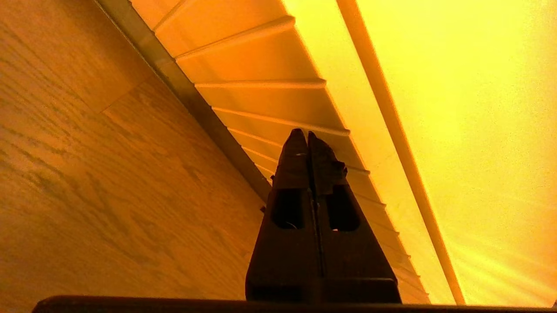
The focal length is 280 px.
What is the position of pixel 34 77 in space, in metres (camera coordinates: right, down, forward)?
(-0.332, -0.109, 0.376)

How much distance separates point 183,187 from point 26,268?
0.242 m

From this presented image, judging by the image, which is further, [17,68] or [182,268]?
[182,268]

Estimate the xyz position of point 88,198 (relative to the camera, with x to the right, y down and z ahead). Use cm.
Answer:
(-29.7, 6.1, 43.0)

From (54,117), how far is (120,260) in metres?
0.248

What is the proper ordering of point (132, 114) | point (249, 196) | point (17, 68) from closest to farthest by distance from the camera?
point (17, 68), point (132, 114), point (249, 196)

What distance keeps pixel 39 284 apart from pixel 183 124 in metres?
0.321

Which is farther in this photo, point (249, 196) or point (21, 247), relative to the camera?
point (249, 196)

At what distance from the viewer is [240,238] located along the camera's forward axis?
59.4 cm

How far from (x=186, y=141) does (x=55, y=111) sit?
18.6cm

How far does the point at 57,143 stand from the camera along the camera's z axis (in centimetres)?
39.7

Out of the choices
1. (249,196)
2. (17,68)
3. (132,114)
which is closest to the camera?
(17,68)

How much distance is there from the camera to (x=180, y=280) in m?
0.538

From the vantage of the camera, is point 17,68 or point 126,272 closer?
point 17,68

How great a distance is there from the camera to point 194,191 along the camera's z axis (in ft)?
1.706

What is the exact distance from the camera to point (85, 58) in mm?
408

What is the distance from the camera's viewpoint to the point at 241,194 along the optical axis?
1.889 feet

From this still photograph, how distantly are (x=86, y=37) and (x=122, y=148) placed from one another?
0.167 m

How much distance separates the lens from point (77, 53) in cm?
40.2

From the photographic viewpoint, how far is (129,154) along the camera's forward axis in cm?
45.5

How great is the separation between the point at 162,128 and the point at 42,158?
166 millimetres

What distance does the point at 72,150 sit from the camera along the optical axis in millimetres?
410

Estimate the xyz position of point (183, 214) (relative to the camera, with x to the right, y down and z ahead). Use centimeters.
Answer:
(-17.9, 10.2, 51.6)
